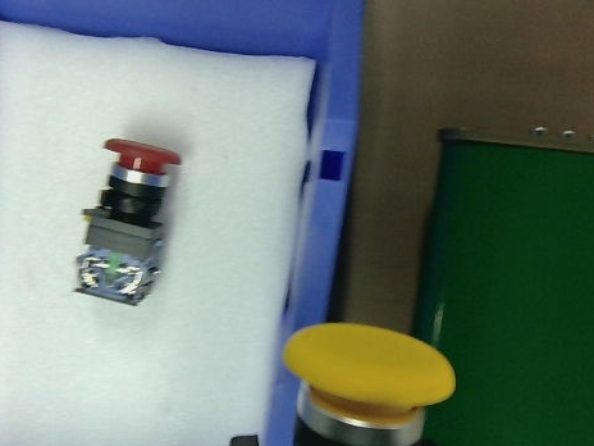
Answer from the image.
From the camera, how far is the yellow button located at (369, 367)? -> That's 5.5 inches.
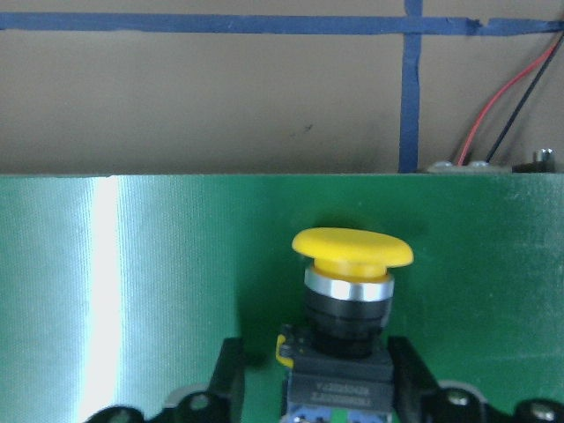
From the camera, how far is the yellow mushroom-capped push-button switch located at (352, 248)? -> That's 5.4 inches.
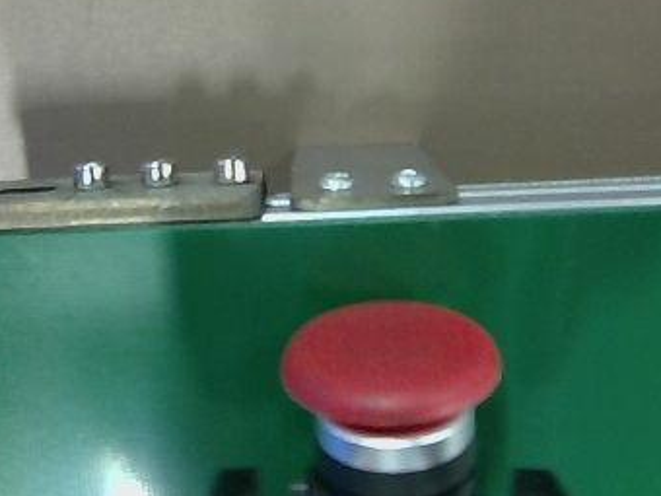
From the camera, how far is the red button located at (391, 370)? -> That's 7.0 inches.
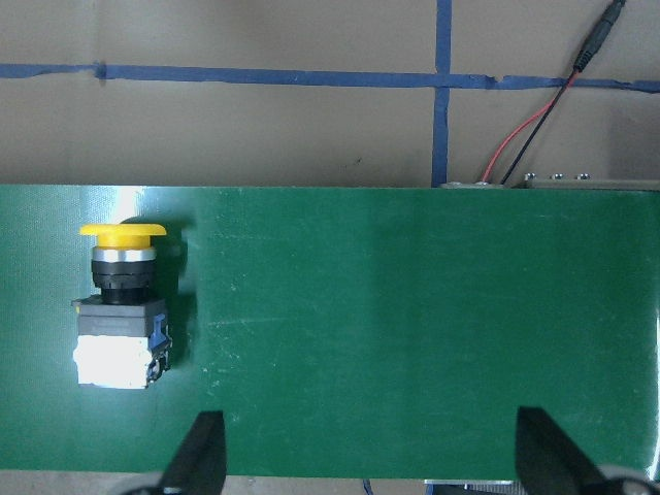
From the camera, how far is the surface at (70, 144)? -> That's 13.0 inches.
